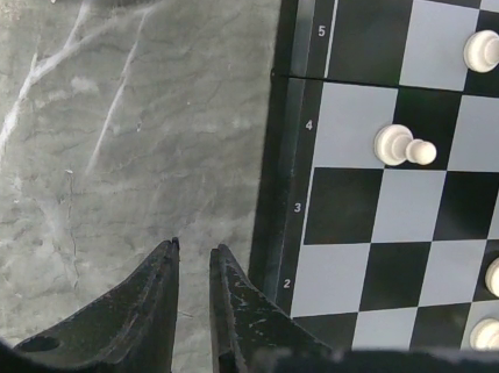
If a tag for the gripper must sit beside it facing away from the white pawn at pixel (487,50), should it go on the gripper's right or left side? left
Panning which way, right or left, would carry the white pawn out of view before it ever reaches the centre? left
